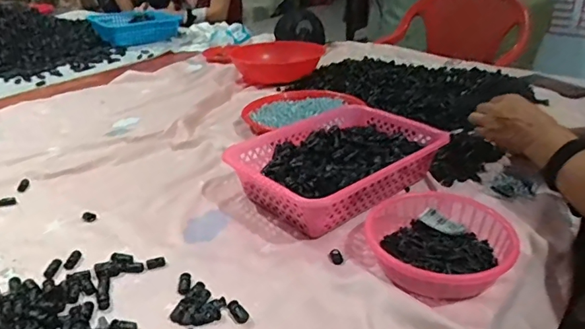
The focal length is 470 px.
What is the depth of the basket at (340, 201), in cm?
75.2
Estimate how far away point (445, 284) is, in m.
0.550
